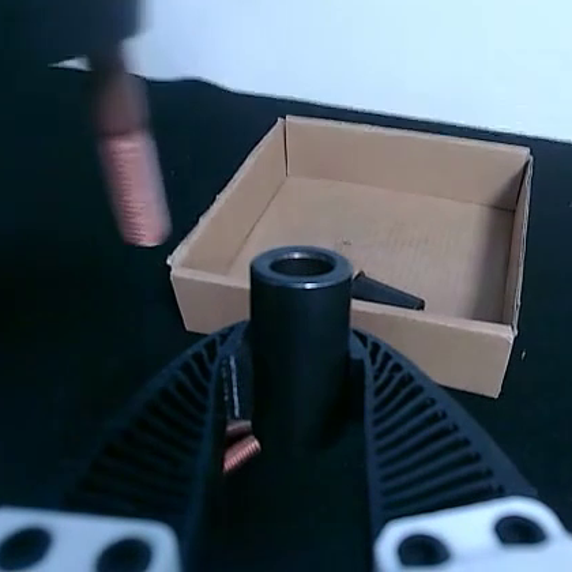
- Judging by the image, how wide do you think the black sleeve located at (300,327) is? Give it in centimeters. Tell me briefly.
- Width-wise, the black sleeve located at (300,327) comes in at 1.8 cm.
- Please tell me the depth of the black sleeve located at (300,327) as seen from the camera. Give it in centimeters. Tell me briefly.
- The black sleeve located at (300,327) has a depth from the camera of 11.0 cm.
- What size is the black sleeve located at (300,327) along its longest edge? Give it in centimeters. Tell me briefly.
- Measured end to end, the black sleeve located at (300,327) is approximately 3.9 cm.
